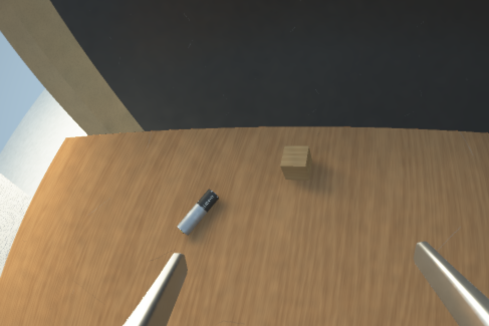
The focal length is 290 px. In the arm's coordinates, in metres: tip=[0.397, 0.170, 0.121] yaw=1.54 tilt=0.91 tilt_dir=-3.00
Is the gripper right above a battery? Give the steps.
Battery: at (198, 212)
Spot straight below the gripper: (328, 305)
Error right in the picture ≈ -0.114 m
Error up in the picture ≈ 0.094 m
Picture right, in the arm's axes = (cos(yaw), sin(yaw)) = (cos(1.54), sin(1.54)) = (0.031, 1.000)
Picture up, in the arm's axes = (-sin(yaw), cos(yaw)) = (-1.000, 0.031)
Move = error right × picture right + error up × picture up = -0.114 × (0.031, 1.000) + 0.094 × (-1.000, 0.031) = (-0.098, -0.111) m
Target = tip + move = (0.397, 0.170) + (-0.098, -0.111) = (0.299, 0.059) m
Distance to move = √((-0.098)² + (-0.111)²) = 0.148 m
Lined up (within 0.02 m)? 0.148 ≥ 0.02, so no
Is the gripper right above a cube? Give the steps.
Cube: at (296, 163)
Spot straight below the gripper: (328, 305)
Error right in the picture ≈ -0.013 m
Error up in the picture ≈ 0.125 m
Picture right, in the arm's axes = (cos(yaw), sin(yaw)) = (cos(1.54), sin(1.54)) = (0.031, 1.000)
Picture up, in the arm's axes = (-sin(yaw), cos(yaw)) = (-1.000, 0.031)
Move = error right × picture right + error up × picture up = -0.013 × (0.031, 1.000) + 0.125 × (-1.000, 0.031) = (-0.125, -0.009) m
Target = tip + move = (0.397, 0.170) + (-0.125, -0.009) = (0.272, 0.161) m
Distance to move = √((-0.125)² + (-0.009)²) = 0.125 m
Lined up (within 0.02 m)? 0.125 ≥ 0.02, so no
